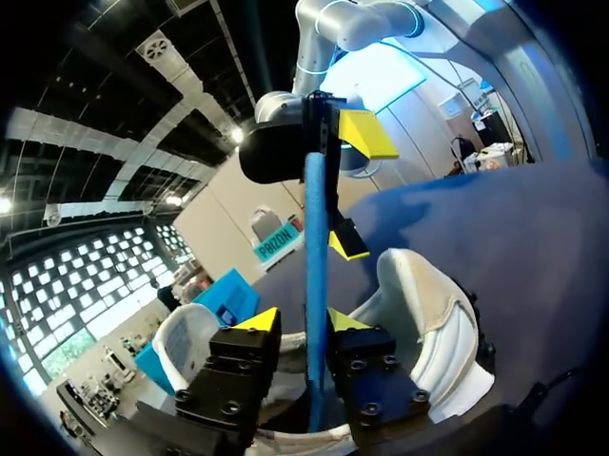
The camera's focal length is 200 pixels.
<question>Tell me the distance from the camera to the surface at <450, 330>. I need it in centimetres.</question>
<answer>6 cm.</answer>
<question>Range to the surface at <235, 238>? I need it in centimetres.</question>
<answer>245 cm.</answer>
<question>Depth of the surface at <142, 320> from the viewer? I need it in centimetres.</question>
<answer>487 cm.</answer>
<question>Say the depth of the surface at <234, 176>. I need it in centimetres.</question>
<answer>225 cm.</answer>
